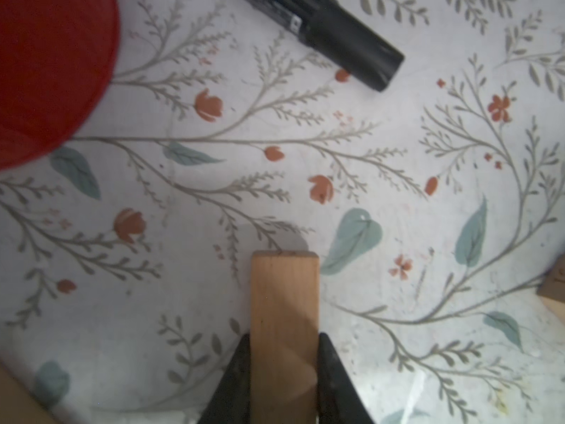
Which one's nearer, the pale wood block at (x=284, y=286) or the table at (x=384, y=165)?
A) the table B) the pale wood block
B) the pale wood block
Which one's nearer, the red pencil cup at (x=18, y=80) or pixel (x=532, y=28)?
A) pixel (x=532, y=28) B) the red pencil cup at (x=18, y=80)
B) the red pencil cup at (x=18, y=80)
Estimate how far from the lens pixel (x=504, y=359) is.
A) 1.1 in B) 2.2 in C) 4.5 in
C) 4.5 in
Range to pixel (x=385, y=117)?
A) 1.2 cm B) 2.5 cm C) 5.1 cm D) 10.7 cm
D) 10.7 cm
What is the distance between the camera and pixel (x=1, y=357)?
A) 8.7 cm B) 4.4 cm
A) 8.7 cm
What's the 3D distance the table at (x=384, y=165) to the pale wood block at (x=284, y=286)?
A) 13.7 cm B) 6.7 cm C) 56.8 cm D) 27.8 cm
B) 6.7 cm
